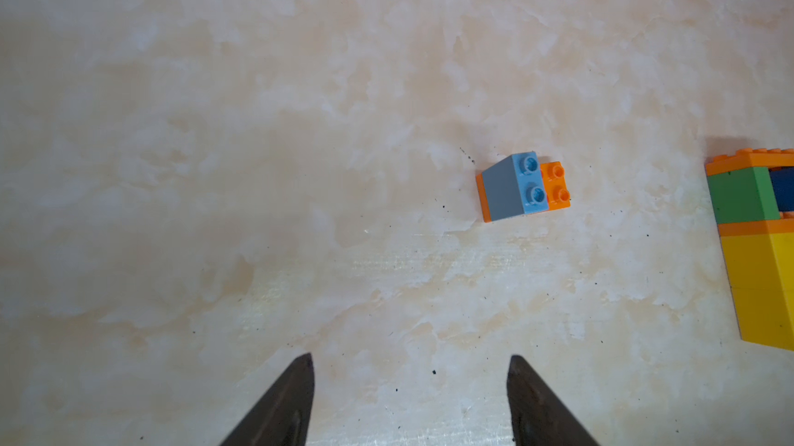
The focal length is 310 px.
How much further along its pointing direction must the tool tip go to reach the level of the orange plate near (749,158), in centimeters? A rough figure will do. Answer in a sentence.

The axial distance from the jaws to the orange plate near (749,158) is 16 cm.

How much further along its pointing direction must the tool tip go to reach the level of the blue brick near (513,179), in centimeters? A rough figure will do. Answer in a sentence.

The axial distance from the jaws to the blue brick near (513,179) is 10 cm.

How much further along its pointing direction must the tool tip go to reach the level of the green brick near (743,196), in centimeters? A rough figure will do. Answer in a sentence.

The axial distance from the jaws to the green brick near (743,196) is 15 cm.

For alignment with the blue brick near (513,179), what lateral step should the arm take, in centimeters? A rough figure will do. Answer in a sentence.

The TCP must translate sideways to align with the blue brick near (513,179), by 6 cm to the right.

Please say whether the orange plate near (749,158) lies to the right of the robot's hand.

yes

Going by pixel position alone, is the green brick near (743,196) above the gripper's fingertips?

Yes.

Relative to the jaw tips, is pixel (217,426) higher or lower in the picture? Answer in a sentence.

In the picture, pixel (217,426) appears lower than the jaw tips.

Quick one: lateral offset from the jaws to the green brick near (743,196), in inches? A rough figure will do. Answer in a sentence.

Lining my fingers up with the green brick near (743,196) takes a sideways move of 10 in to the right.

